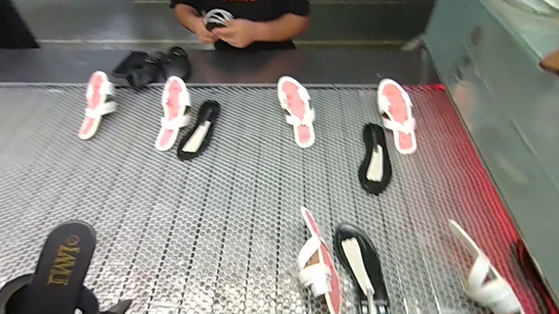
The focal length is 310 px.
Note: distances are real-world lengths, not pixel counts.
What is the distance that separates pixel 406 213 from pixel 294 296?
35.5 centimetres

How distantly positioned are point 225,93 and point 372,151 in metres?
0.555

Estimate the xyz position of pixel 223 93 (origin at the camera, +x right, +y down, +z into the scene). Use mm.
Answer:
(-200, -226, 1126)

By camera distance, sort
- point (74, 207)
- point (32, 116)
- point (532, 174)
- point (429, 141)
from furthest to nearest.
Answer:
1. point (32, 116)
2. point (429, 141)
3. point (74, 207)
4. point (532, 174)

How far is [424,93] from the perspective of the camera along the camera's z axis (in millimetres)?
1108

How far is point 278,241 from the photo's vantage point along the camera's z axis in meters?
0.753

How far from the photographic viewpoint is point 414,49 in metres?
1.628

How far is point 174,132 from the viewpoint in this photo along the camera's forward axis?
0.967 meters

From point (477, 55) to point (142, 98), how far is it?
40.18 inches

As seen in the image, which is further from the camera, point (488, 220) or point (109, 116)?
point (109, 116)

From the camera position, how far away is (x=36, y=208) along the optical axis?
816 millimetres

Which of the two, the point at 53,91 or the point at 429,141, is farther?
the point at 53,91

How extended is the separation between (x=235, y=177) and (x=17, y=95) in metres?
0.904

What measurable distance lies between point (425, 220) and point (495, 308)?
0.783ft

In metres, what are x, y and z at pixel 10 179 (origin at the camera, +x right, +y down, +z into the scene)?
(-0.750, 0.063, 0.875)

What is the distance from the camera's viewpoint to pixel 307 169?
2.933 feet

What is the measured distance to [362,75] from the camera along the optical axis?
5.466 ft

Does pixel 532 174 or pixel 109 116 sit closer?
pixel 532 174

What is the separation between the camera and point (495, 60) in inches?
26.18

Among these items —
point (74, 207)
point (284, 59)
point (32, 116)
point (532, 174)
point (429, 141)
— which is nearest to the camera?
point (532, 174)

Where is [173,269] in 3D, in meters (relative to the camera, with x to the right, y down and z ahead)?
(-0.240, 0.254, 0.710)

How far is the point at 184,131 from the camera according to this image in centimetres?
97.3

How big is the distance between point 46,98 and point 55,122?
136 mm
